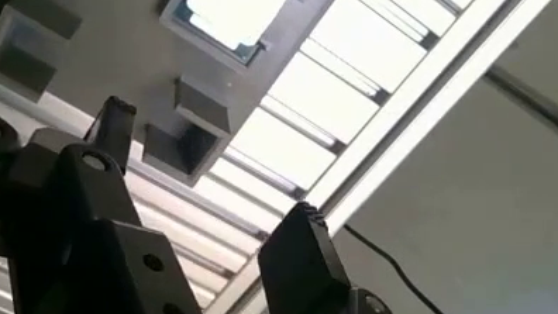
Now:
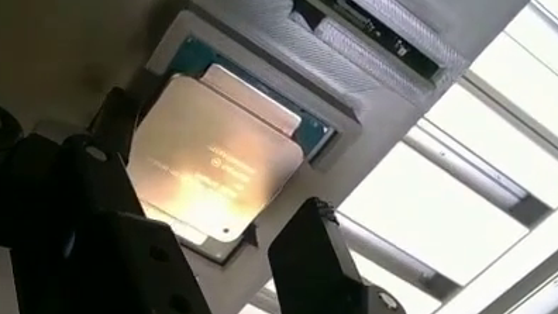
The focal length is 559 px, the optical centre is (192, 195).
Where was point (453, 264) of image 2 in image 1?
[383, 75]
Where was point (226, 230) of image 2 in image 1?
[249, 36]
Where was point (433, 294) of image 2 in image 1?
[373, 99]
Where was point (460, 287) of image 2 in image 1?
[389, 94]
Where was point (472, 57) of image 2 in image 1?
out of view
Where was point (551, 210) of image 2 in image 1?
[439, 37]
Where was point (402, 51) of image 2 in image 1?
out of view
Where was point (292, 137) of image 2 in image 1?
out of view
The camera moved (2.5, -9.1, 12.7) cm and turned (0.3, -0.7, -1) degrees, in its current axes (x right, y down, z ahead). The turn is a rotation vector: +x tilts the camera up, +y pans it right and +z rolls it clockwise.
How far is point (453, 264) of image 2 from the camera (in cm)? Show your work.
Same point in image 1: (383, 75)
Lens distortion: small
With the camera's turn undone = (383, 75) rotated by (-0.3, 0.7, 1) degrees = (392, 81)
Disparity in y = 81 − 264 = -183 px
Pixels from centre = 81 − 195 = -114 px
Depth = (focal length × move down − pixels from centre × move ahead) / disparity = (559 × (-9.1) − (-114) × 12.7) / (-183) = (-5086.9 − (-1447.8)) / (-183) = -3639.1 / (-183) = 19.9 cm
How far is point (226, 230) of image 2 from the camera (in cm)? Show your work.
Same point in image 1: (249, 36)
Lens distortion: small
With the camera's turn undone = (249, 36) rotated by (-0.3, 0.7, 1) degrees = (259, 40)
Disparity in y = 40 − 230 = -190 px
Pixels from centre = 40 − 195 = -155 px
Depth = (focal length × move down − pixels from centre × move ahead) / disparity = (559 × (-9.1) − (-155) × 12.7) / (-190) = (-5086.9 − (-1968.5)) / (-190) = -3118.4 / (-190) = 16.4 cm
